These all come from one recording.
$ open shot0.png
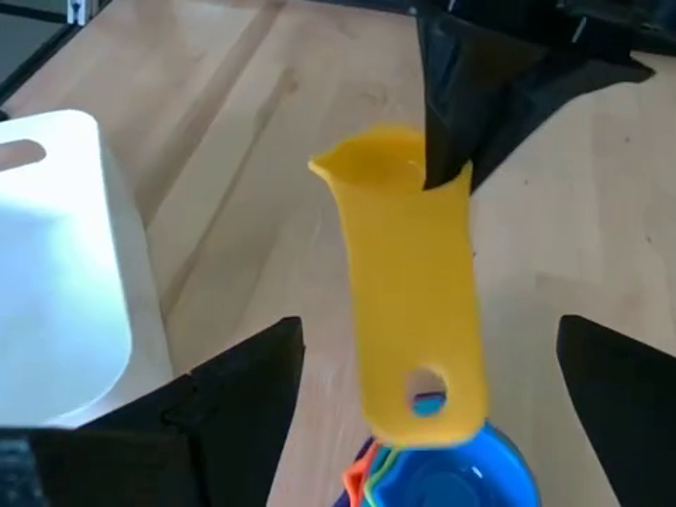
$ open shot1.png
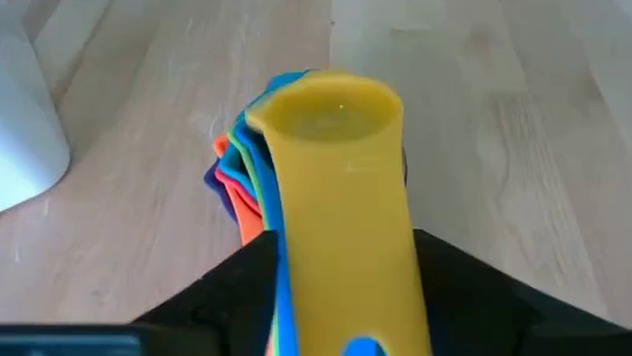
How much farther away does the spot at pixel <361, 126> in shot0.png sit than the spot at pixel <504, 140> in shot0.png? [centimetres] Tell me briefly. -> It's 24.2 cm deeper.
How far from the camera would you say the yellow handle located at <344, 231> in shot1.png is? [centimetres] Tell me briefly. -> Approximately 9.3 cm.
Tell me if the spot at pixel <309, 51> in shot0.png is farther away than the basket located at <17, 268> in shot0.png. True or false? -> true
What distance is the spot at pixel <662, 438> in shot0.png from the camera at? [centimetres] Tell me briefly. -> It's 6.6 cm away.
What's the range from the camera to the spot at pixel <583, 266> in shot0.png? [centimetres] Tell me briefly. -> Its depth is about 30.9 cm.
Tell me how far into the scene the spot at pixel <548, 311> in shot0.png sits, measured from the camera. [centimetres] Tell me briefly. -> Somewhere near 29.1 cm.
